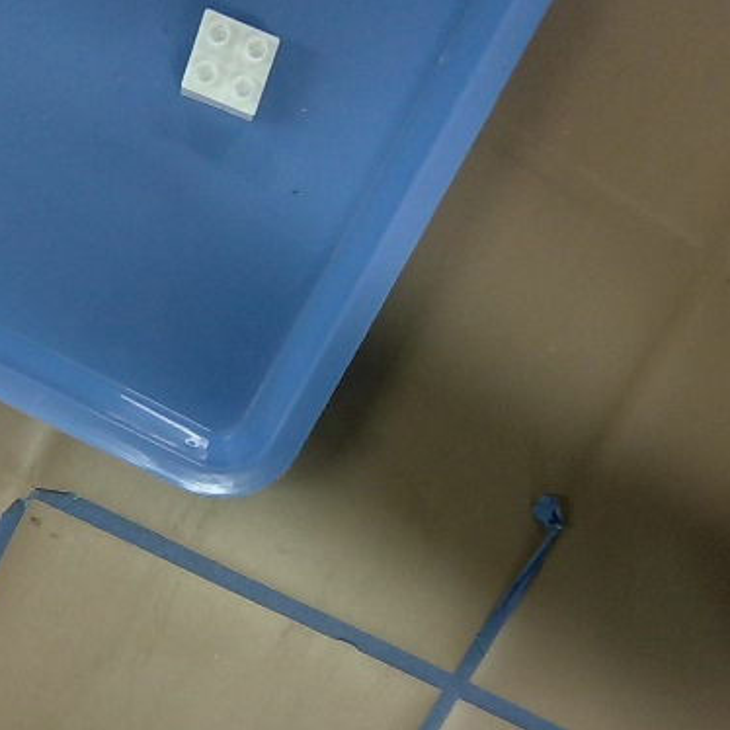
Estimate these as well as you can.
The physical width of the white block seen at <235, 53> comes out to 3.2 centimeters.
The distance between the lens and the white block seen at <235, 53> is 37.3 centimeters.
